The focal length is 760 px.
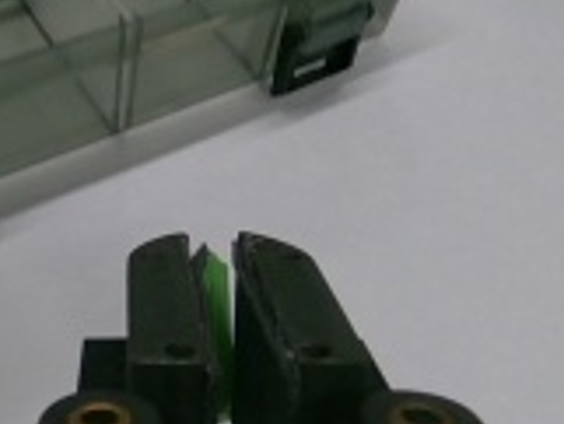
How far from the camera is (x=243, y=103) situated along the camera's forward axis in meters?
0.224

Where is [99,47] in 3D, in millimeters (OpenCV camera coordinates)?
(-42, -38, 171)

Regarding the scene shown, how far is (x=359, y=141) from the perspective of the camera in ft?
0.737

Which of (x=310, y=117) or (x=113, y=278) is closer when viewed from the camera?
(x=113, y=278)

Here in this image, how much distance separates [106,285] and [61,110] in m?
0.044

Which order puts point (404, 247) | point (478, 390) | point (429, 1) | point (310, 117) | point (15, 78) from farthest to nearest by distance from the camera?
point (429, 1)
point (310, 117)
point (404, 247)
point (478, 390)
point (15, 78)

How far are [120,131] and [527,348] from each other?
11.6cm

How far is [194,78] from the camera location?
0.203 metres

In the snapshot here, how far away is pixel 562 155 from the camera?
0.783ft

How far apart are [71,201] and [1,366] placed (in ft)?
0.159

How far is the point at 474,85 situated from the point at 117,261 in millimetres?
128

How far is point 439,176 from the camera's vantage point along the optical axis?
223mm

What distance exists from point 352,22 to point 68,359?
118 millimetres

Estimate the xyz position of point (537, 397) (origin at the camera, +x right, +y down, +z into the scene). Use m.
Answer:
(0.058, 0.044, 0.189)

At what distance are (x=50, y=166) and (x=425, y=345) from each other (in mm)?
104

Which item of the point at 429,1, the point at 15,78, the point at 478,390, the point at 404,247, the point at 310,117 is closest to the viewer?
the point at 15,78

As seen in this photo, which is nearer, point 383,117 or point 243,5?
point 243,5

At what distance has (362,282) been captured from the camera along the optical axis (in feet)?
0.646

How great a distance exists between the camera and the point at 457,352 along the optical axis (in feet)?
0.628

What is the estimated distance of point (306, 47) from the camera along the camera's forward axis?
0.692 ft

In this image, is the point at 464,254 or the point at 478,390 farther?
the point at 464,254

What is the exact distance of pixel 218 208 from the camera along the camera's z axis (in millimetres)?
200

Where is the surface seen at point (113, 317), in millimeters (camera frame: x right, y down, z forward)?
(-40, 25, 174)
